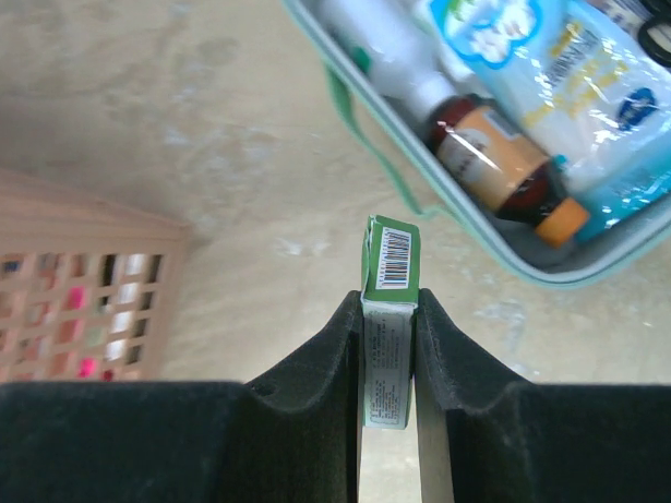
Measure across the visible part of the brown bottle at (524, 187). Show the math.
Physical span: about 10.4 cm
Opposite edges: (437, 109), (575, 232)
Span in the image = sqrt((575 - 437)^2 + (232 - 109)^2) = 185 px
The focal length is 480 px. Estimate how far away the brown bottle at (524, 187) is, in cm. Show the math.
Depth = focal length * physical span / span in the image = 480 * 10.4 / 185 = 27.0 cm
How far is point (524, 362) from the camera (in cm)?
30.6
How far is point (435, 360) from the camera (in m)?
0.090
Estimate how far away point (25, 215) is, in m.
0.249
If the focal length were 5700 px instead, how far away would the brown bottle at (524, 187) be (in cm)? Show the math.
Depth = focal length * physical span / span in the image = 5700 * 10.4 / 185 = 320.4 cm
